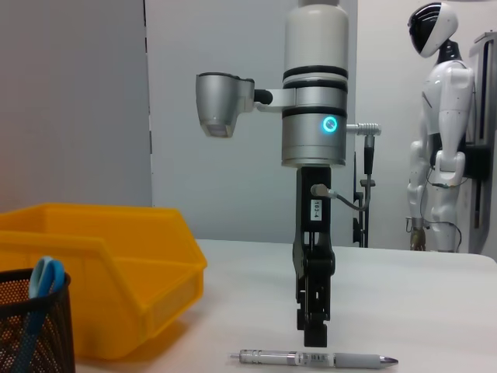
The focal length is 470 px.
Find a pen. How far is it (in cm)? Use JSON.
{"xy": [247, 357], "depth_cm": 43.0}
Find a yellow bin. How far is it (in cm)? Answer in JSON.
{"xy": [133, 260], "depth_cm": 54.9}
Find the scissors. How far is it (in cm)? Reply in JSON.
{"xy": [49, 275], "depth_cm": 35.4}
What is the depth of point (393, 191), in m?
2.550
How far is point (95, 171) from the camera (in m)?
0.746
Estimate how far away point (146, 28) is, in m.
0.895
